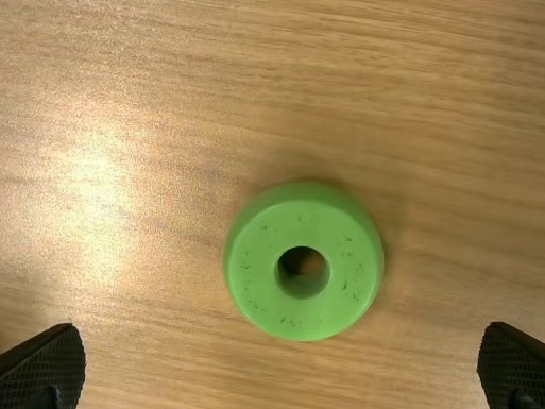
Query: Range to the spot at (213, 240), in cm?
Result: Roughly 15.0 centimeters.
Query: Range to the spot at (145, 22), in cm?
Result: Roughly 13.4 centimeters.
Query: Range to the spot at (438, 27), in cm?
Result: Roughly 13.0 centimeters.
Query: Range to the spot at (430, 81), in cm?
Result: Roughly 13.4 centimeters.
